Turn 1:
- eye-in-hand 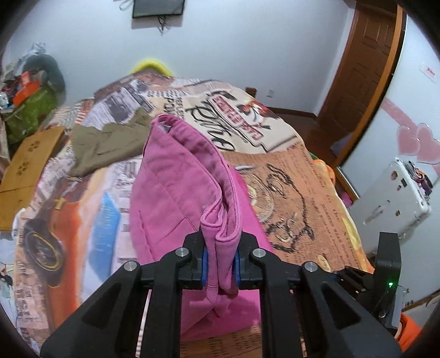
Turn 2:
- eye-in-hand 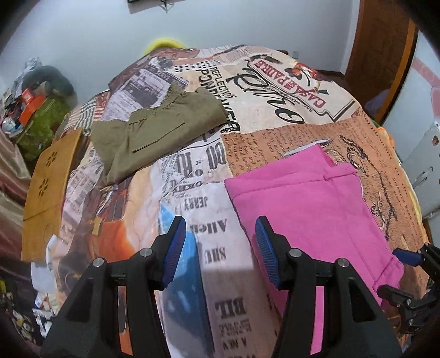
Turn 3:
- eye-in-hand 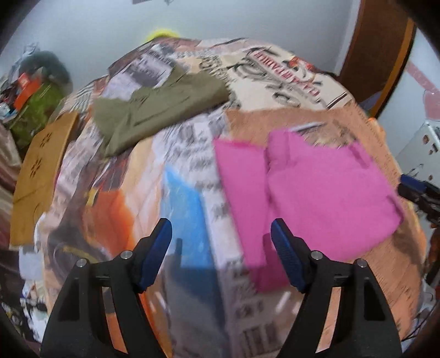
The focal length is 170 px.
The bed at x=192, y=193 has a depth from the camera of 190 mm.
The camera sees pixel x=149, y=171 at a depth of 223 mm.
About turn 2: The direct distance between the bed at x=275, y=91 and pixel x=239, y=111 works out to 139 mm.
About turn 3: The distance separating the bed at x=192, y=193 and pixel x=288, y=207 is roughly 104 mm.
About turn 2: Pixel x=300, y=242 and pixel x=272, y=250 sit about 83 mm from each other.
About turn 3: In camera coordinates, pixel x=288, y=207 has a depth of 152 mm.
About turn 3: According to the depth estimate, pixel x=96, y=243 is 181 mm from the camera.
